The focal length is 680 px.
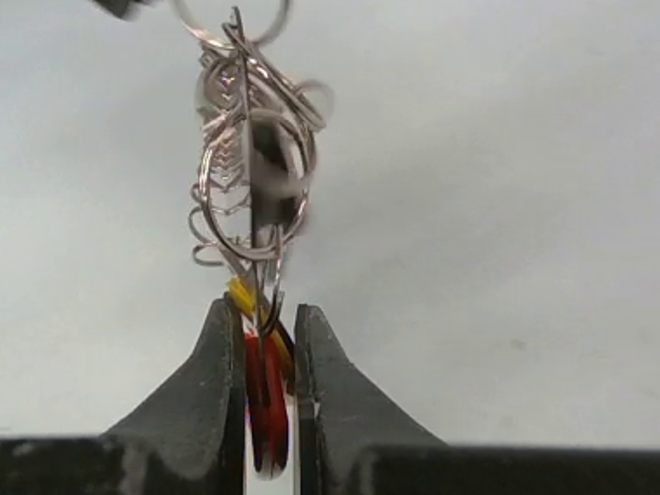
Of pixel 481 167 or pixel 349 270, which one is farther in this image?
pixel 481 167

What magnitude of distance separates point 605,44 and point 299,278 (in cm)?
24.0

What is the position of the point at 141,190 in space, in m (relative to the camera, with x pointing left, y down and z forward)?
(0.101, -0.031, 0.359)

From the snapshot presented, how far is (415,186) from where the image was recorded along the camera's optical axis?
0.364m

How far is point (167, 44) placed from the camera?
41.1cm

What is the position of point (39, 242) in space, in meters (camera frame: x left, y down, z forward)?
(0.151, -0.003, 0.342)

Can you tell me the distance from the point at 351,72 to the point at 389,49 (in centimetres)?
3.0

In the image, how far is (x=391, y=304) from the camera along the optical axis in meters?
0.330

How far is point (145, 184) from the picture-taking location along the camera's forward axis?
360mm

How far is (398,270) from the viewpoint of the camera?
1.114ft

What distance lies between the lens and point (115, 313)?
12.77 inches

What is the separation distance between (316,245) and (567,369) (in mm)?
130

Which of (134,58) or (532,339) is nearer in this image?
(532,339)

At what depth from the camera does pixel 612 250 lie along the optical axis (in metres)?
0.348

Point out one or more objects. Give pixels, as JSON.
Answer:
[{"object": "red band", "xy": [266, 395]}]

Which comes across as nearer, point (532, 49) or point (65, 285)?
point (65, 285)

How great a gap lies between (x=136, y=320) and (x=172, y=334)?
2.0cm

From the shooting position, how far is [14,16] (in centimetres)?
42.2
